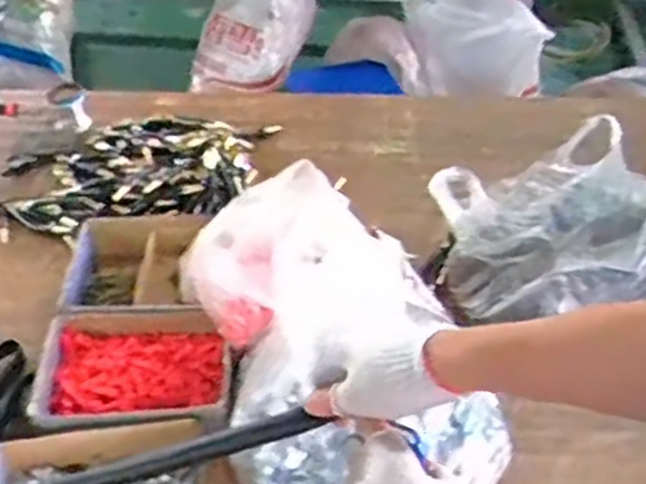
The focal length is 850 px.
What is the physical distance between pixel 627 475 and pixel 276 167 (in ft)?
2.390

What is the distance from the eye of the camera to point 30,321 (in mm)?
1235

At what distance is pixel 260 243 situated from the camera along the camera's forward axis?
1010 mm

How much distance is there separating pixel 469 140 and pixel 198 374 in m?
0.622

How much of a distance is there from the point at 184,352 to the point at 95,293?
0.222 m

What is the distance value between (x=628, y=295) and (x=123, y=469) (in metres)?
0.647

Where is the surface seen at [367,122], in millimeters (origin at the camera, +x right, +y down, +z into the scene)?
(75, -203, 1432)

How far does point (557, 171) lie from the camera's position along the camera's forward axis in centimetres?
128.0

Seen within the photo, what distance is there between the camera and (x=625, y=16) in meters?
2.049

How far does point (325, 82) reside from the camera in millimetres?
1995

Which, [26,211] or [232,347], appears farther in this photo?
[26,211]

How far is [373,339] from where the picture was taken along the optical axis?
1052mm

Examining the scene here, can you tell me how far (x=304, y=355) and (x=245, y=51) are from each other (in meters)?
1.350

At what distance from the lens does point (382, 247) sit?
3.371 feet

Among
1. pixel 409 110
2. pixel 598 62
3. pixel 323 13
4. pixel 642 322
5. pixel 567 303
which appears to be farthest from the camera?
pixel 323 13

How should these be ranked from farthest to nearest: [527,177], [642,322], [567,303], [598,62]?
[598,62] → [527,177] → [567,303] → [642,322]

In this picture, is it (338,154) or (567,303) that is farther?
(338,154)

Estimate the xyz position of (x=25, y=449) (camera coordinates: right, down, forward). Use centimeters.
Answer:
(-34.0, 23.8, 97.6)

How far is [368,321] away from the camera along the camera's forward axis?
1.048 metres

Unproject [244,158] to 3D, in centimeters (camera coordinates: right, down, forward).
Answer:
(-13.0, -13.8, 139.8)

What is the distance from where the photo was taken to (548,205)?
117.7 cm

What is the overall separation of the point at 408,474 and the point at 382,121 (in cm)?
90.7

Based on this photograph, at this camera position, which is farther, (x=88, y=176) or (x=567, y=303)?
(x=88, y=176)
